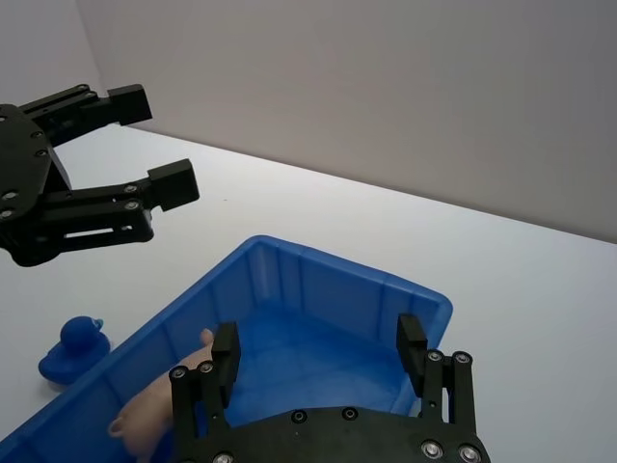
Input: Depth to the small blue duck seen at (70, 350), please. (Unit: metres) Reply in plain English.
Output: Relative to the camera, the small blue duck seen at (70, 350) sits at a depth of 0.297 m.
Input: Any idea how far the small blue duck seen at (70, 350) is from point (90, 276), in metres? Reply in plain English.
Output: The small blue duck seen at (70, 350) and point (90, 276) are 0.143 m apart.
Input: Calculate the distance from point (523, 383) to point (300, 79). (Unit: metres) Reply in plain English.
Output: Going straight from point (523, 383) to point (300, 79) covers 0.444 m.
Input: Are the camera and point (223, 245) separated by more than 1 m? Answer yes or no.
Output: No
Input: So how far away from us is point (523, 383) in this picture, in metres? Reply in plain English.
Output: Point (523, 383) has a depth from the camera of 0.294 m.
Input: How much distance separates the camera from point (598, 150), in metres? Reply in plain English.
Output: From the lens, point (598, 150) is about 0.390 m away.
Input: Distance, point (598, 150) to point (403, 272), in metres? Reply in plain English.
Output: The straight-line distance between point (598, 150) and point (403, 272) is 0.237 m.
Input: What is the depth value of point (403, 272), in metres? Reply in plain English.
Output: The distance between the lens and point (403, 272) is 0.402 m.
